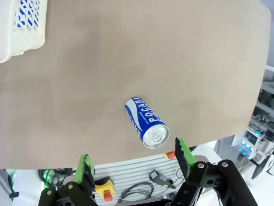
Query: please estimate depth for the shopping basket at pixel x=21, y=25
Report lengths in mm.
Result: 140mm from the camera.
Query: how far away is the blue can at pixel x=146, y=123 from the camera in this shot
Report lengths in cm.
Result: It's 27.4cm away.
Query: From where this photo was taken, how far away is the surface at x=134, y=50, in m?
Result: It's 0.324m away.
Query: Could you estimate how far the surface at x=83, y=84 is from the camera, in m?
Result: I'd say 0.321m.
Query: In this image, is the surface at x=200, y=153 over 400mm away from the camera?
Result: yes
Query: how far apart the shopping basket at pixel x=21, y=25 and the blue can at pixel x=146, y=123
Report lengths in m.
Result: About 0.250m, straight-line.
